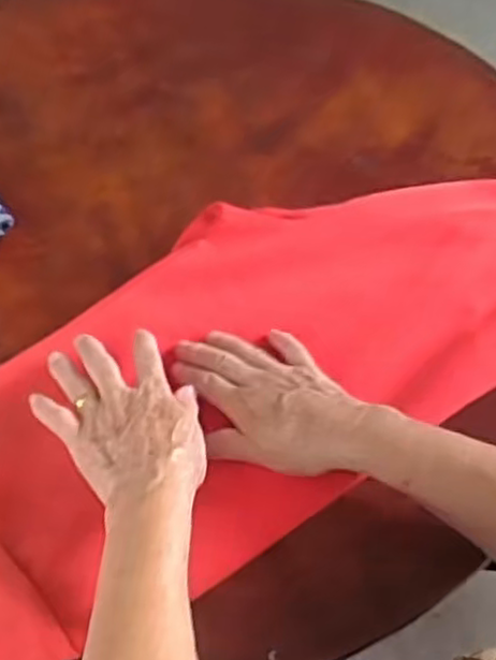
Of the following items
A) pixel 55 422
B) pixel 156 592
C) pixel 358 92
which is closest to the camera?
pixel 156 592

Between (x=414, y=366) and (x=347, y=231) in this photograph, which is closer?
(x=414, y=366)

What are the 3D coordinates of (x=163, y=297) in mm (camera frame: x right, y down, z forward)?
(-67, -24, 622)

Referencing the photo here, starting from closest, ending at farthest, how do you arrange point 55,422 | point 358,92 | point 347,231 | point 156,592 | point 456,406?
point 156,592 → point 55,422 → point 456,406 → point 347,231 → point 358,92

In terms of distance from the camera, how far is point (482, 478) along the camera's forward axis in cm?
46.2

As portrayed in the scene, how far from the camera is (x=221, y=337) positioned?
594 millimetres

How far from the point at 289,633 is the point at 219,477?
4.46 inches

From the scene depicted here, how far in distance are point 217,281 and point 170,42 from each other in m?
0.361

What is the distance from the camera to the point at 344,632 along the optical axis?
482mm

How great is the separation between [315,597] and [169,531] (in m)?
0.127

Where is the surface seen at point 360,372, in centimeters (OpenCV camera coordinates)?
(8.5, 3.4, 59.4)

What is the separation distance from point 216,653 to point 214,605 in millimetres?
30

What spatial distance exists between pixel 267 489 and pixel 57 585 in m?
0.152

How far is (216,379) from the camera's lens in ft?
1.819

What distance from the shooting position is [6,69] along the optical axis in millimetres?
874

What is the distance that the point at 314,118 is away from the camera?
80.0 cm

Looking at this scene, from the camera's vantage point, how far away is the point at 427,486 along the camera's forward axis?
46.9cm

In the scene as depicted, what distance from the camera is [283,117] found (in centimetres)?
80.4

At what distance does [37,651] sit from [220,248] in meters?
0.336

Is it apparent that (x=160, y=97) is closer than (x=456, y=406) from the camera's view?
No

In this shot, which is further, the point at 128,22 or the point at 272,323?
the point at 128,22

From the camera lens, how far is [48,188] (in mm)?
732

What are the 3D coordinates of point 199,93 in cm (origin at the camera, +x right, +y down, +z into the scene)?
(-5.1, -23.9, 82.8)
